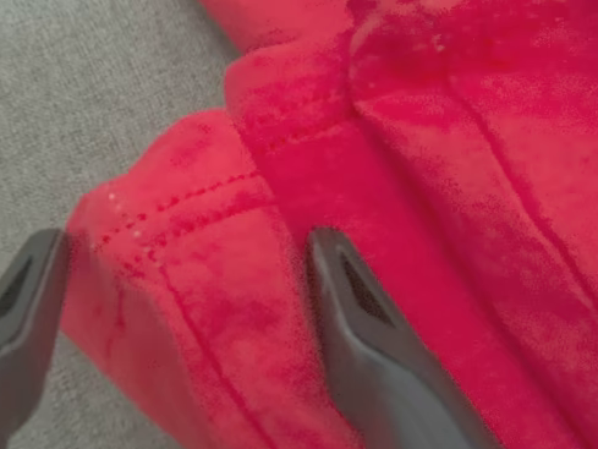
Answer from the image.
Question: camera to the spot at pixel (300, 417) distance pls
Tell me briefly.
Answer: I'd estimate 94 mm.

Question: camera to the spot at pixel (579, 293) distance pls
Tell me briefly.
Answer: I'd estimate 99 mm.

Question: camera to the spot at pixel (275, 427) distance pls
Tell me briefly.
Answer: I'd estimate 92 mm.

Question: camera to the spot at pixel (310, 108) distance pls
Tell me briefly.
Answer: I'd estimate 113 mm.

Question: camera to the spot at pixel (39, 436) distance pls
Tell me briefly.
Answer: I'd estimate 123 mm.

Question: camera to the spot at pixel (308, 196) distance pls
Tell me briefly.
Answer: I'd estimate 113 mm.

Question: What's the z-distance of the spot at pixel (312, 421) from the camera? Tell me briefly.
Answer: I'd say 94 mm.

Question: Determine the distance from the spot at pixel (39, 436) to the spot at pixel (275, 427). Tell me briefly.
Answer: It's about 61 mm.

